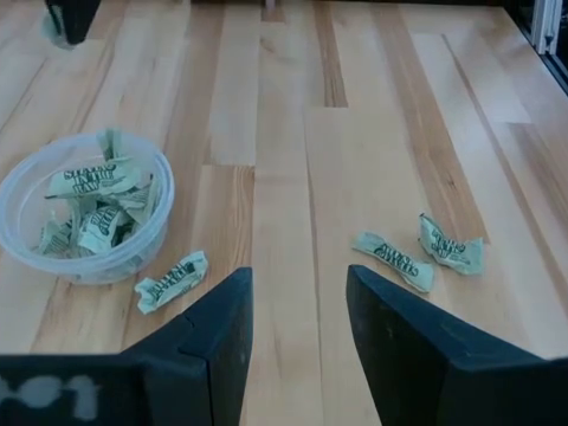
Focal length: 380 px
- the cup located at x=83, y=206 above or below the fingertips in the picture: above
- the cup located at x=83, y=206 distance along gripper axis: 5 inches
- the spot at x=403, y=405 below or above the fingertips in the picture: below
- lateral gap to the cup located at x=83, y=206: 5 inches to the left
